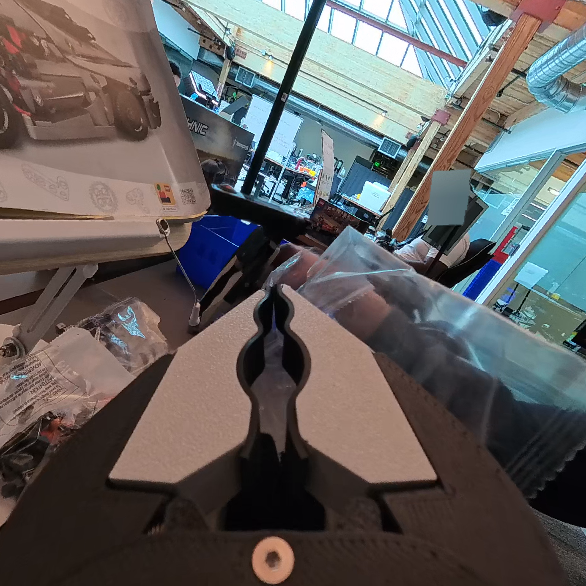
Which is farther from the spot the photo was taken from, the point at (134, 50) or the instruction booklet at (23, 72)? Return JSON. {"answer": "point at (134, 50)"}
Quick one: depth of the point at (573, 393) (m)? No need to be exact. Return JSON. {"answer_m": 0.21}
how about the point at (130, 517), is it farther than 0.1 meters from the camera
Return JSON. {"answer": false}
